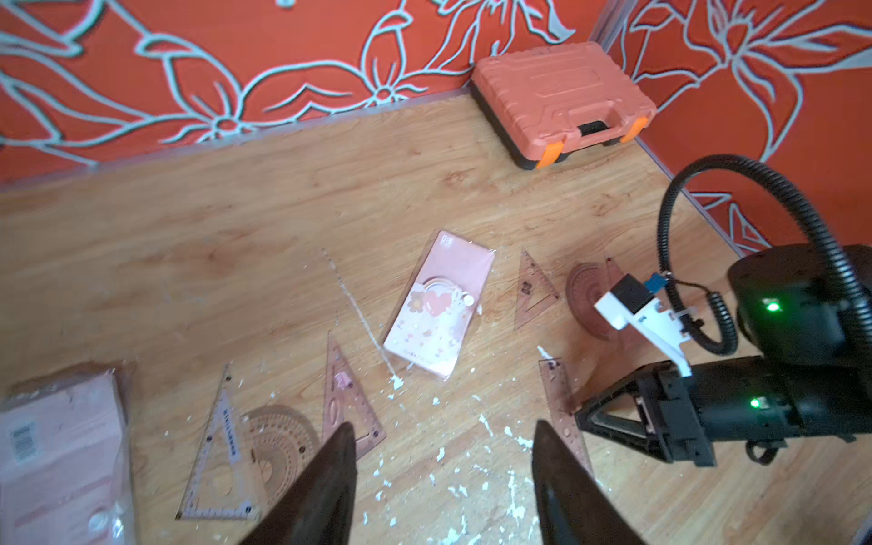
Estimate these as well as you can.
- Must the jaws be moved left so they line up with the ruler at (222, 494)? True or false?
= true
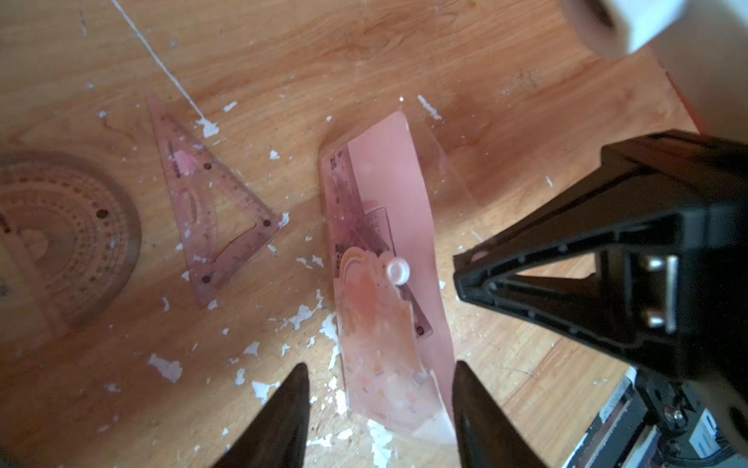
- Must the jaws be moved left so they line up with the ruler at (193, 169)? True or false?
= true
